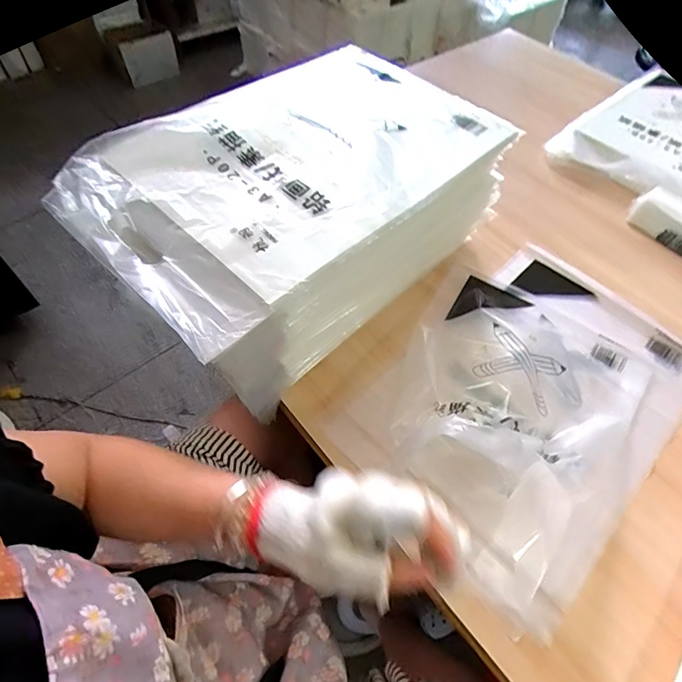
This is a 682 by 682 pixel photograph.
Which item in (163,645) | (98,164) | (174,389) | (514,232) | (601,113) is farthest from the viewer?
(174,389)

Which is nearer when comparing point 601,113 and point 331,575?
point 331,575

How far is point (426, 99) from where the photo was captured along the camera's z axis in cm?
61.1

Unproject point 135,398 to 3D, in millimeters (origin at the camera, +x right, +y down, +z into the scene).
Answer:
(-787, 219, 1670)

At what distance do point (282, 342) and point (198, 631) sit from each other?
12.77 inches

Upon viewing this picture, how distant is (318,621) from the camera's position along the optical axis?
551 mm

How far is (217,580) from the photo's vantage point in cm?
49.5

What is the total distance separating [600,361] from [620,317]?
11.0 cm

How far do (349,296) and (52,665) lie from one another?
0.434 m

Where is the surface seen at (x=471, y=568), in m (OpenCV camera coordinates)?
(0.139, 0.243, 0.464)

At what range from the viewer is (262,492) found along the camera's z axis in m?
0.322

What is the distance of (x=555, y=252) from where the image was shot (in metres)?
0.804

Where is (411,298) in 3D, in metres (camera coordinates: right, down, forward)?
(0.110, -0.066, 0.683)

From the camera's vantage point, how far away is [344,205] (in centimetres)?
45.9

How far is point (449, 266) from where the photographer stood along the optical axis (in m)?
0.723

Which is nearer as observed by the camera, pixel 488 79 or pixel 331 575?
pixel 331 575

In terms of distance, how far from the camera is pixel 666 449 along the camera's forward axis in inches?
22.60

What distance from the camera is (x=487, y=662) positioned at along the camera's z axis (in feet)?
1.423

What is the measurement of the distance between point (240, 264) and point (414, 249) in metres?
0.271

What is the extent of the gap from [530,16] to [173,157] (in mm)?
2274

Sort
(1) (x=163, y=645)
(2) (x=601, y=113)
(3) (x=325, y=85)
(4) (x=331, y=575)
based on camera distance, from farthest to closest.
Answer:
(2) (x=601, y=113) > (3) (x=325, y=85) > (1) (x=163, y=645) > (4) (x=331, y=575)

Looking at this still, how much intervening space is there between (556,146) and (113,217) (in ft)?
2.900

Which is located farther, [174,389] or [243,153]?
[174,389]
